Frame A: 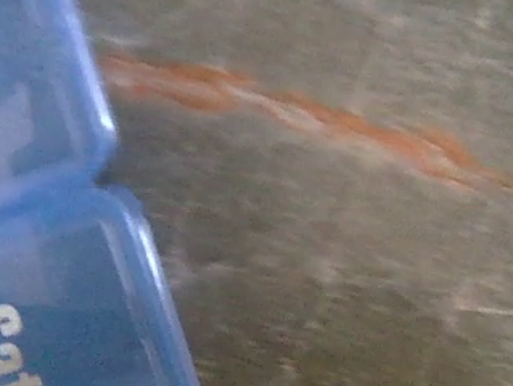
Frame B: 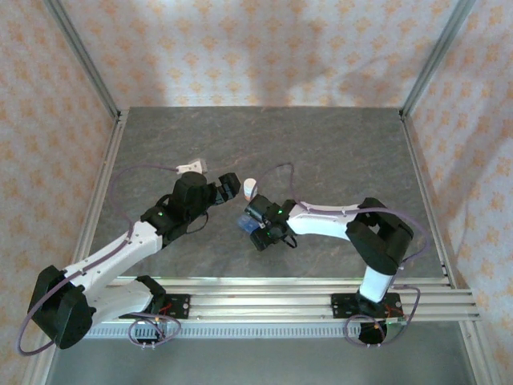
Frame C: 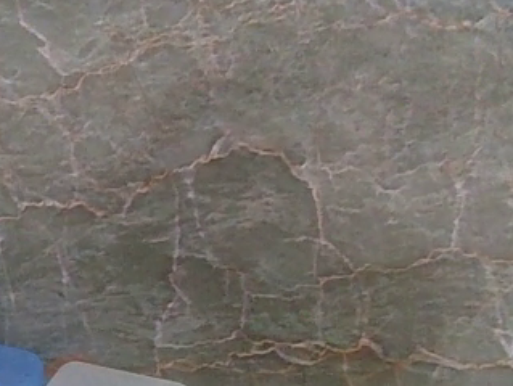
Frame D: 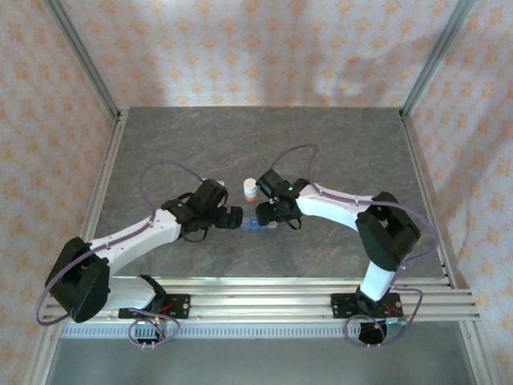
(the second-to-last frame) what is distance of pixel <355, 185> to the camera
0.114 m
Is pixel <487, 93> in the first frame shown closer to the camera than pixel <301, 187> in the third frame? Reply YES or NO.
YES
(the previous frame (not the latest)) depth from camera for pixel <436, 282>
0.116 m
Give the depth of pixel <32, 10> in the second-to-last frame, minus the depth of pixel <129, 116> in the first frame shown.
0.025 m
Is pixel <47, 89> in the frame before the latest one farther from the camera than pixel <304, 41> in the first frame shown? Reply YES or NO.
YES
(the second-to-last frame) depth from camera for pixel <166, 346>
0.115 m
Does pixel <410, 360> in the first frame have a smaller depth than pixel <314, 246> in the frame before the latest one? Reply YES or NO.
YES
